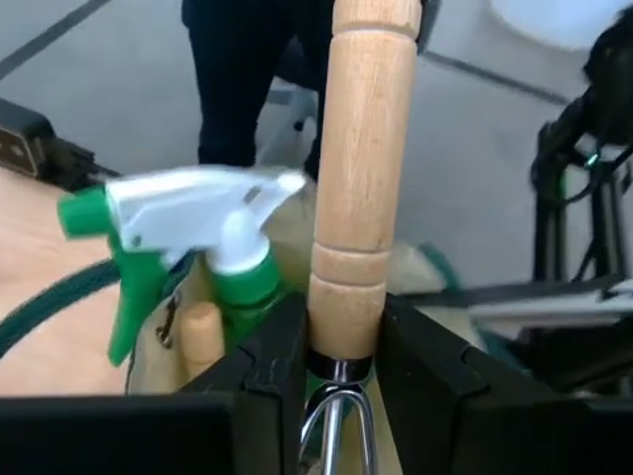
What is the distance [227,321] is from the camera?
17.5 centimetres

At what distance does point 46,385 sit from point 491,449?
0.290m

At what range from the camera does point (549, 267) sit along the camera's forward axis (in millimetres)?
374

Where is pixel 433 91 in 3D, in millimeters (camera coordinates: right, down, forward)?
(519, -651, 1926)

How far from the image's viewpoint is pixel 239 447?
1.55 inches

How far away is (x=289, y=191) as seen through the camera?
18.0 cm

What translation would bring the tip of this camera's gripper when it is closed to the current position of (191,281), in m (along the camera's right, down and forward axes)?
(-0.055, -0.003, 0.055)

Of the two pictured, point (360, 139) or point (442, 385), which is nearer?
point (442, 385)

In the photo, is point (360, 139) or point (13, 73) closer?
point (360, 139)

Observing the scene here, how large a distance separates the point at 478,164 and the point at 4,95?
179.8cm

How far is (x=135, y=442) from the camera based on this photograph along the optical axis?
0.115 ft

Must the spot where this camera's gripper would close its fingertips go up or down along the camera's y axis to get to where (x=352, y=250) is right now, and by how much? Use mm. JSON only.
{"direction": "up", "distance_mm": 17}

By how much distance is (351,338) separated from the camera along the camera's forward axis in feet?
0.322

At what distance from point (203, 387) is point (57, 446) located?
0.028 metres

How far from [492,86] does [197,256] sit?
7.139 feet

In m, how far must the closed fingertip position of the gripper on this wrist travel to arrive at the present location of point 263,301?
0.070

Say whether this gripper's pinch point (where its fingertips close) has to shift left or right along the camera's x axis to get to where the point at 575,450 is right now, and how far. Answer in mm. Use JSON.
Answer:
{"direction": "right", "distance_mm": 16}

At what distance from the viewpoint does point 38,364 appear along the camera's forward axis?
26.4 cm

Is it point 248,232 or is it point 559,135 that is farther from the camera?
point 559,135

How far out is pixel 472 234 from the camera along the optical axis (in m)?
1.494

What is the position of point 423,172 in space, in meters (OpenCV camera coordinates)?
(0.403, -0.246, 1.625)

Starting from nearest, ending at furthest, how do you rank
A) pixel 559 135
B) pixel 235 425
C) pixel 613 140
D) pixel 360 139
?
pixel 235 425
pixel 360 139
pixel 613 140
pixel 559 135

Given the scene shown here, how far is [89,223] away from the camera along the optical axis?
0.142 metres

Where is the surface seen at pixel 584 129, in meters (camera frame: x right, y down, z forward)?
(0.243, -0.098, 0.394)

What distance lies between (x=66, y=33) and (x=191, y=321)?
2.100 meters

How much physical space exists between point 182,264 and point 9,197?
0.839 ft

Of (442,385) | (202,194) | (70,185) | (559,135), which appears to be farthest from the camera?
(559,135)
